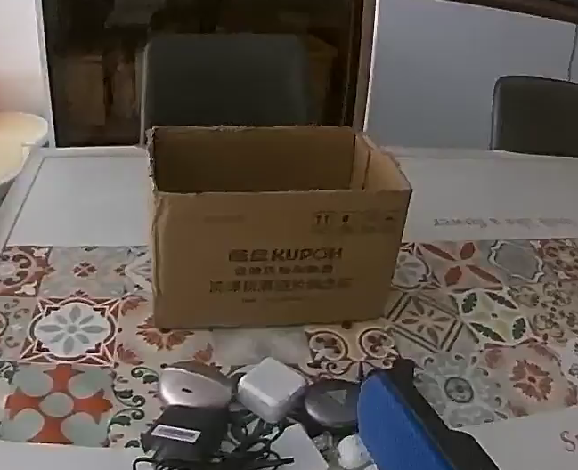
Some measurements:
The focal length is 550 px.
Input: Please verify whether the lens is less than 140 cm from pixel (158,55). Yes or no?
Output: yes
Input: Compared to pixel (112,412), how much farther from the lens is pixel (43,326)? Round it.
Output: 7 cm
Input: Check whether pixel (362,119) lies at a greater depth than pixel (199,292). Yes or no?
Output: yes
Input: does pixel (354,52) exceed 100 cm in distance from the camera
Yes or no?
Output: yes
